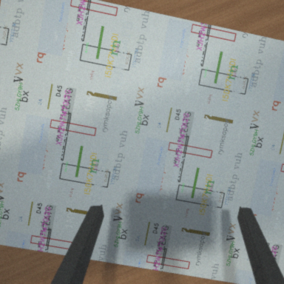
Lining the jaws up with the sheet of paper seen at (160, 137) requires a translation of 1 centimetre to the left and 1 centimetre up.
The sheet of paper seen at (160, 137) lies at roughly 20 centimetres from the camera.
